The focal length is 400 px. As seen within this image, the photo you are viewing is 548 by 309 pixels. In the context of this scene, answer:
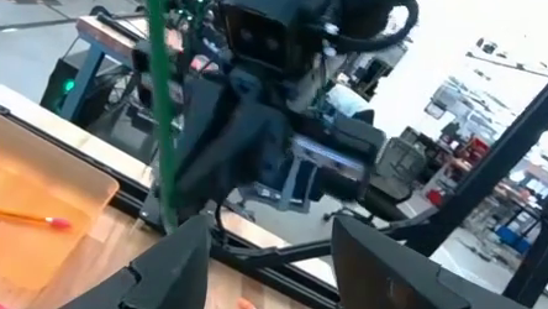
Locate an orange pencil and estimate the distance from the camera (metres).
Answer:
[16, 215], 0.469 metres

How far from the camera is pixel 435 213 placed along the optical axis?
2.124 ft

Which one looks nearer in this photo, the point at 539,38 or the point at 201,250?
the point at 201,250

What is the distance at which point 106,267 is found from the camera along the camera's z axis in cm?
49.6

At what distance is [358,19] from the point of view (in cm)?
27.4

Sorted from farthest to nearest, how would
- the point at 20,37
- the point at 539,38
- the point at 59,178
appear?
the point at 539,38 > the point at 20,37 > the point at 59,178

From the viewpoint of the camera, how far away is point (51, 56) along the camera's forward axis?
3481 millimetres

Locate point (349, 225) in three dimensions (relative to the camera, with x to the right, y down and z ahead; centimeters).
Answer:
(1.9, 1.8, 10.1)

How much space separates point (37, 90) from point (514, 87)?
497.5 cm

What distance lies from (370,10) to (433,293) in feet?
0.784

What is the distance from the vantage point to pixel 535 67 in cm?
478.9

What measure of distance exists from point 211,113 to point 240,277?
1.533ft

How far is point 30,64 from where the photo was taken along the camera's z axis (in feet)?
10.175

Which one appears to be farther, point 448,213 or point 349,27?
point 448,213

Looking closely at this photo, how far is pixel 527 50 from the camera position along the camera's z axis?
477.6 centimetres

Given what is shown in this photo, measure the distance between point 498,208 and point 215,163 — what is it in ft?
18.608

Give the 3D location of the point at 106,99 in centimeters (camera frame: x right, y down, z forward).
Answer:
(-106.0, -34.8, 246.1)

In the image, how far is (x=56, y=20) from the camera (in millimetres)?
4278
